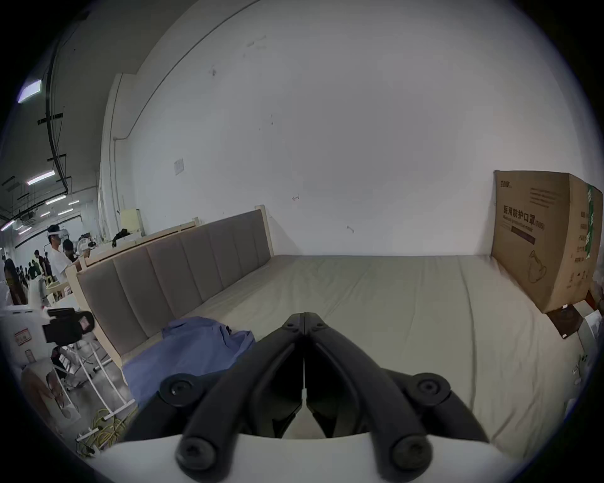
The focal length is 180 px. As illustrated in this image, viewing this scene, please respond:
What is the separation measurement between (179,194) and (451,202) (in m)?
2.42

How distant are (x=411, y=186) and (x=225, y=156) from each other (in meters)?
1.34

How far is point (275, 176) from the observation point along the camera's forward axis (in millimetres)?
1134

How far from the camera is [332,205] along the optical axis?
103.5 centimetres

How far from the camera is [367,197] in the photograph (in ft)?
3.06

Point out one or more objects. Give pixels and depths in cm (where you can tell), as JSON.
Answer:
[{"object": "shirt", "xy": [196, 343], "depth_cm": 48.1}, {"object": "large cardboard box", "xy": [550, 238]}]

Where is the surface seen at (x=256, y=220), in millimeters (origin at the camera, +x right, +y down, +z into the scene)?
(-302, -141, 1159)

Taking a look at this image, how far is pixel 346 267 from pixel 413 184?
0.58 meters

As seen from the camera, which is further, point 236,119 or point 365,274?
point 236,119

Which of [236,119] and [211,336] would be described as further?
[236,119]

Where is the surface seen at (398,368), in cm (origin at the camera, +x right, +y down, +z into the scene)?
(23.1, 30.4, 31.6)

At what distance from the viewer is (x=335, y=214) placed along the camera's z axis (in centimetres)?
104.5

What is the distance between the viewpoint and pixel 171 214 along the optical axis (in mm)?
1895

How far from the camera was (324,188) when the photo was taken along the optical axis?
102.4 cm

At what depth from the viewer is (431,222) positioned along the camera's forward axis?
0.81 m

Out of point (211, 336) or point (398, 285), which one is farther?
point (398, 285)

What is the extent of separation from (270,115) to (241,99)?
349mm

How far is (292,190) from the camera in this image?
1.11 m
